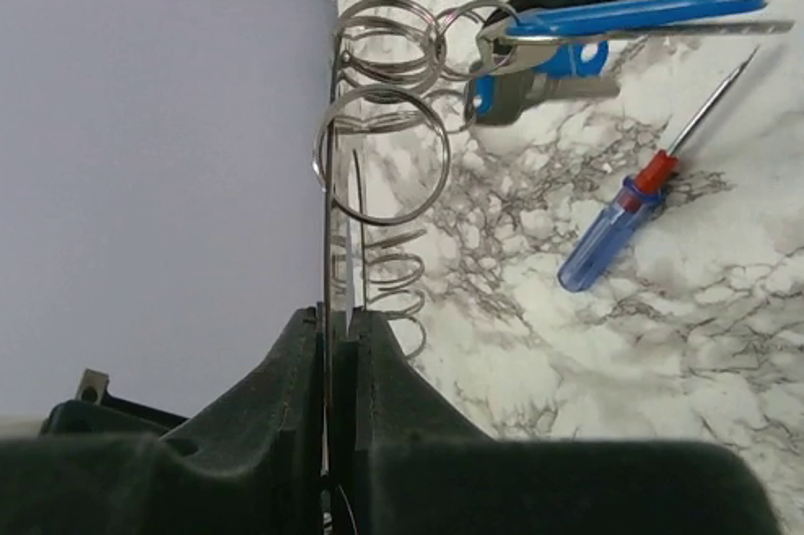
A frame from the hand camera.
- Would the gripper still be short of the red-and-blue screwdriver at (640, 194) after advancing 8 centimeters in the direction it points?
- yep
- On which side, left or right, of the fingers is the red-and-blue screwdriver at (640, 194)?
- right
